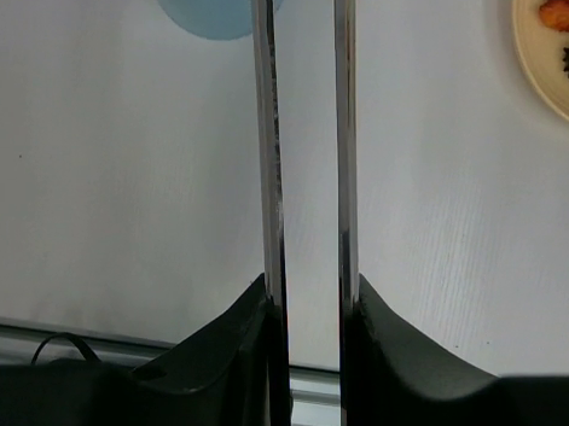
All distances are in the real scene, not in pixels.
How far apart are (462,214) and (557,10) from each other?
175mm

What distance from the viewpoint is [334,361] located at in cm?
39.2

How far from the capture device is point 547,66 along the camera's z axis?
14.75 inches

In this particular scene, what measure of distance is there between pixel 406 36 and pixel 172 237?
24.7 cm

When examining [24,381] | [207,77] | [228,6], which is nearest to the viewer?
[24,381]

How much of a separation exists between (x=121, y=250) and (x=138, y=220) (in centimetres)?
2.8

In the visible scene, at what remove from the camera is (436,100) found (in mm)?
379

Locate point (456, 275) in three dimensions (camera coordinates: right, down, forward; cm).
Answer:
(14.5, 5.3, 39.0)

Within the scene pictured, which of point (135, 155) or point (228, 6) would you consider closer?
point (228, 6)

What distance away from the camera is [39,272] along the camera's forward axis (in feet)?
1.24

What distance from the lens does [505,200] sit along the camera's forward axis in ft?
1.27

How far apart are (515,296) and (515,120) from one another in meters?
0.15

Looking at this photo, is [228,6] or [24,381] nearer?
[24,381]

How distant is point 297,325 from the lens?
15.30 inches

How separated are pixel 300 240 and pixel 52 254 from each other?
19.6cm

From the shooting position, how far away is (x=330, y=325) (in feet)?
1.28

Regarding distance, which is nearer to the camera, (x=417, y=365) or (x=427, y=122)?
(x=417, y=365)

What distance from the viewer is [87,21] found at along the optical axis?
0.37 metres

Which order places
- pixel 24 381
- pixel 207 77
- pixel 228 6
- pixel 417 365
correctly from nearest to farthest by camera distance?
1. pixel 24 381
2. pixel 417 365
3. pixel 228 6
4. pixel 207 77

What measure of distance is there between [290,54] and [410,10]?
0.10m

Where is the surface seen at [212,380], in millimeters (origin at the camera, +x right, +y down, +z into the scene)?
(-11, 25, 69)

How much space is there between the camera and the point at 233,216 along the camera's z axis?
0.38 metres

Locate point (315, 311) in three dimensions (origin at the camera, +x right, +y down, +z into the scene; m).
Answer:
(0.026, 0.082, 0.388)
